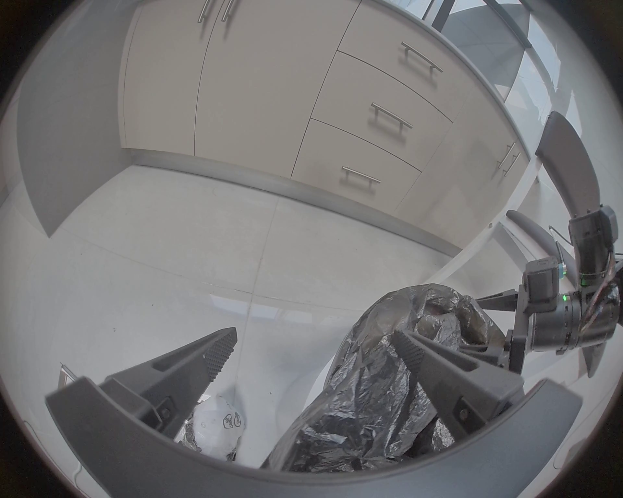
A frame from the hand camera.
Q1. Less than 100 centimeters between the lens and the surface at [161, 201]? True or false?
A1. true

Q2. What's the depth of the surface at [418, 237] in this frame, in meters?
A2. 0.853 meters

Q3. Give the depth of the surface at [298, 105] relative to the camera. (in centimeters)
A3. 40.8 centimeters

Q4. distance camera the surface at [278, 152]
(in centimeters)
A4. 51.5 centimeters

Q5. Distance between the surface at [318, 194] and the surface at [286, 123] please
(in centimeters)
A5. 31.1 centimeters

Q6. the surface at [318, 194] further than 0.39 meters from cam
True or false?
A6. true

